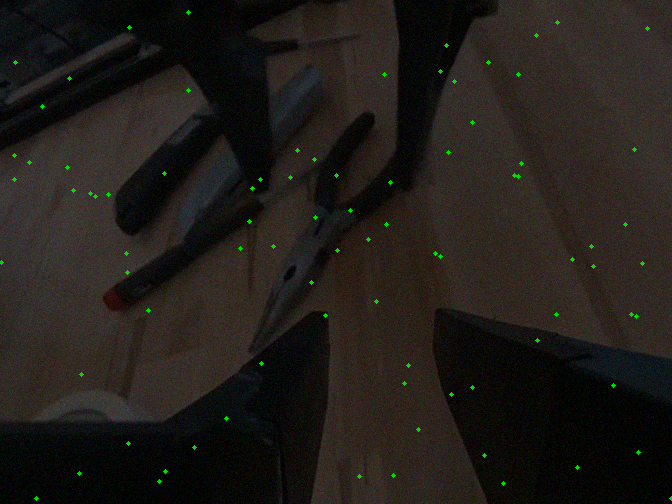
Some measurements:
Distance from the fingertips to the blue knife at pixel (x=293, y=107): 23.4 cm.
